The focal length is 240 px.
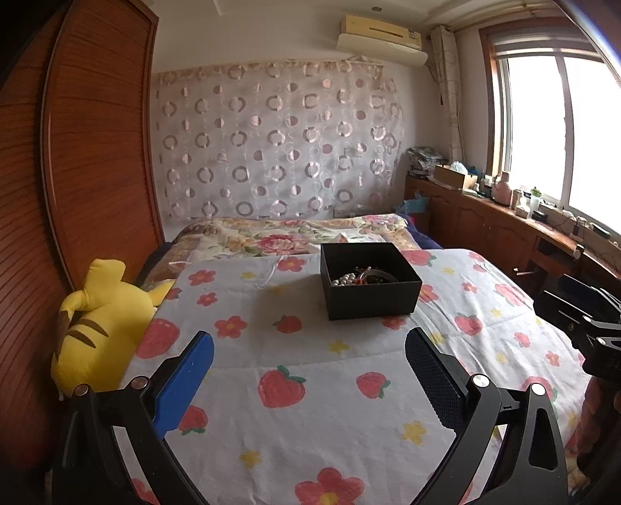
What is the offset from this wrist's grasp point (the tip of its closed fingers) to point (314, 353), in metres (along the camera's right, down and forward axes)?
(0.005, 0.068, 0.132)

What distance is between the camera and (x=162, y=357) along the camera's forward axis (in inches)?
9.41

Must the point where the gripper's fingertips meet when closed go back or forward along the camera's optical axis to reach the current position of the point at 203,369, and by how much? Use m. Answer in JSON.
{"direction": "back", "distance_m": 0.037}

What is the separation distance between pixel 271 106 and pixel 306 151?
51.2cm

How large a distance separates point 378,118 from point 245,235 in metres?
1.635

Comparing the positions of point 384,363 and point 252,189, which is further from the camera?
point 252,189

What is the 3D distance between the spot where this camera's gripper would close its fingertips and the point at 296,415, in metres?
0.125

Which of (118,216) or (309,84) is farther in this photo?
(309,84)

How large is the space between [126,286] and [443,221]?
2.038 metres

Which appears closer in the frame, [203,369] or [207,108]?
[203,369]

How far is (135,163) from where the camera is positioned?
82.9cm

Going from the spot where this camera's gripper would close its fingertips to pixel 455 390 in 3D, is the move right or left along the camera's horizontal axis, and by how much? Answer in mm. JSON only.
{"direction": "right", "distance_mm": 49}

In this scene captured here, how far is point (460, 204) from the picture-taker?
4.898ft

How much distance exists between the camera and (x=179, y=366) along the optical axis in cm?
7.5

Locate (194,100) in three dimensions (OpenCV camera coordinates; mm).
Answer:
(-993, -1407, 1517)

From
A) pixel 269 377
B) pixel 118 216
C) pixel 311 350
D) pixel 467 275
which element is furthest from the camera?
pixel 118 216

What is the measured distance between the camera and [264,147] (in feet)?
6.051

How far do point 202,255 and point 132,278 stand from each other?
0.355 m

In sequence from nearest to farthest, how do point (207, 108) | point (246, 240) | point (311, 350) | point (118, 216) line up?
point (311, 350), point (118, 216), point (246, 240), point (207, 108)

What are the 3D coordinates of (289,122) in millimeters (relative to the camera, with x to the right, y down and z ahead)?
(-177, -1204, 1780)

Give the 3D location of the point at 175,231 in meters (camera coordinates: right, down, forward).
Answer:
(-1.298, -0.313, 2.025)

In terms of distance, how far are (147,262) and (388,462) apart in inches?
47.02

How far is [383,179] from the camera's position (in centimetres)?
210.8

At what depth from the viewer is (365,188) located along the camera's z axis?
213.5cm

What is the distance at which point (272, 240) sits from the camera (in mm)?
1236

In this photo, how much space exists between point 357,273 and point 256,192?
1835 mm

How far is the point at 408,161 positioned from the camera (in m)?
2.067
